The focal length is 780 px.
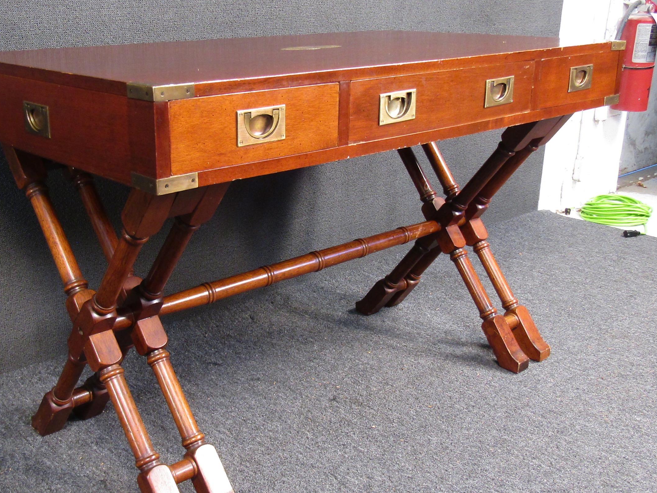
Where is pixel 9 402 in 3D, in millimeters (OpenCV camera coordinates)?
(-709, 347, 1676)

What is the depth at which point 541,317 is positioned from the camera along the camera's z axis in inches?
88.3

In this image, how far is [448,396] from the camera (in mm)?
1792

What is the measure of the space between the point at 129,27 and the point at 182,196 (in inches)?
32.7

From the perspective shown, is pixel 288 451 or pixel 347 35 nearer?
pixel 288 451

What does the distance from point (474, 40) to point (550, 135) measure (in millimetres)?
302

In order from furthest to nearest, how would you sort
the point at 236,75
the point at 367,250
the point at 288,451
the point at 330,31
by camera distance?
1. the point at 330,31
2. the point at 367,250
3. the point at 288,451
4. the point at 236,75

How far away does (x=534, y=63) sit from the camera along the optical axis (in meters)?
1.60

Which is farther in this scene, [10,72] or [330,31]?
[330,31]

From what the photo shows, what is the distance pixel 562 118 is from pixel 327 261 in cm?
62

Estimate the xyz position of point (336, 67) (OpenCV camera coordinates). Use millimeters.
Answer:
(11, -279, 1222)

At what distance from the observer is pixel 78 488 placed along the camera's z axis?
1400 millimetres

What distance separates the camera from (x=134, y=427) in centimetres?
133

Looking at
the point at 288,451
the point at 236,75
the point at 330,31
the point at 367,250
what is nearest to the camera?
the point at 236,75

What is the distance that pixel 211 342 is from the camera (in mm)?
2004

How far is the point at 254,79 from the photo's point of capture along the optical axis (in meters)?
1.09

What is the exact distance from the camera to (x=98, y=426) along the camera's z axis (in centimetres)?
160

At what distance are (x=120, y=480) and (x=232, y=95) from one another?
78cm

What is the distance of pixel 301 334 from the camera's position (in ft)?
6.77

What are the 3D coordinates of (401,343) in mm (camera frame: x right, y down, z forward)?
(189, 253, 2041)

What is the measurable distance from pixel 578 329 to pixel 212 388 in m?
1.04

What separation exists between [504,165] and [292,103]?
878 mm

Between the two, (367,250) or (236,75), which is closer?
(236,75)
